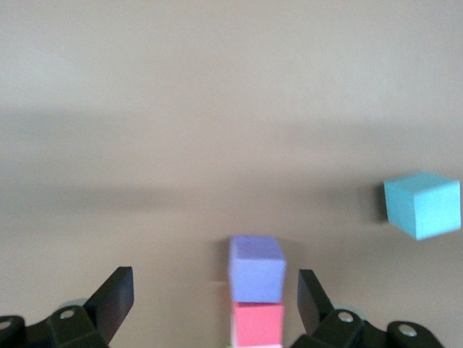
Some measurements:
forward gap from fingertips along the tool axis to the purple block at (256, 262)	16.1 cm
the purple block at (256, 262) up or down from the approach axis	Down
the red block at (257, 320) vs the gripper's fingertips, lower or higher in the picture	Lower
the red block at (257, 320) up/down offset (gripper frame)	Down: 13.5 cm
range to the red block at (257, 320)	35.3 cm
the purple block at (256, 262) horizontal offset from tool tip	Right: 3.7 cm
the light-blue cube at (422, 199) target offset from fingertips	Right: 23.8 cm, up: 2.0 cm, forward: 17.5 cm
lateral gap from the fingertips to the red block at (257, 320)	Right: 4.1 cm
